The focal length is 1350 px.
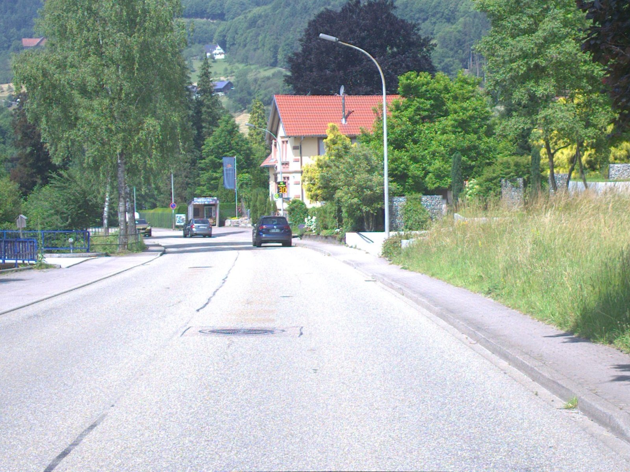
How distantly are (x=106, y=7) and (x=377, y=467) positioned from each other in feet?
174

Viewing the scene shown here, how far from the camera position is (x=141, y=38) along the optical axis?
58104 millimetres

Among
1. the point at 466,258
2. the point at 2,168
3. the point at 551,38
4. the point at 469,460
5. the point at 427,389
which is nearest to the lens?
the point at 469,460

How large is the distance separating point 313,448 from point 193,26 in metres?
53.1

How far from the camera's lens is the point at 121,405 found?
10749 millimetres

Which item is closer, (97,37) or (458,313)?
(458,313)

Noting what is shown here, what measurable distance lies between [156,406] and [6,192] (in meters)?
61.2

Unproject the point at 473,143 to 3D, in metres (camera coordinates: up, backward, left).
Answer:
(4.90, -71.50, -8.43)

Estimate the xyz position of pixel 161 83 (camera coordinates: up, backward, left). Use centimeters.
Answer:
(682, -6073, 691)

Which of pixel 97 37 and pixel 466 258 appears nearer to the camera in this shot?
pixel 466 258

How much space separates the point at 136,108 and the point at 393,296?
119ft

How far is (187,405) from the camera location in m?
10.8

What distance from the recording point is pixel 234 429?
9.51m

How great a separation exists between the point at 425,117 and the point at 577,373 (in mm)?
62190

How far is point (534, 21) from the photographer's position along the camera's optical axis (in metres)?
39.0

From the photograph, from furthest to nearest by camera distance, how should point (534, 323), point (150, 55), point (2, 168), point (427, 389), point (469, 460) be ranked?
1. point (2, 168)
2. point (150, 55)
3. point (534, 323)
4. point (427, 389)
5. point (469, 460)

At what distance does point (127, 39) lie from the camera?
58436mm

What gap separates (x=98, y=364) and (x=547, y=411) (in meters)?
5.23

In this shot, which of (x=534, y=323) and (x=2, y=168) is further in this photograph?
(x=2, y=168)

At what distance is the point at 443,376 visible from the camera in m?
12.7

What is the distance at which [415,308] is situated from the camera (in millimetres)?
21824

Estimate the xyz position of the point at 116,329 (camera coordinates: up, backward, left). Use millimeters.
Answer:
(-1258, -18383, 2692)

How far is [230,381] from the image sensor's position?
485 inches
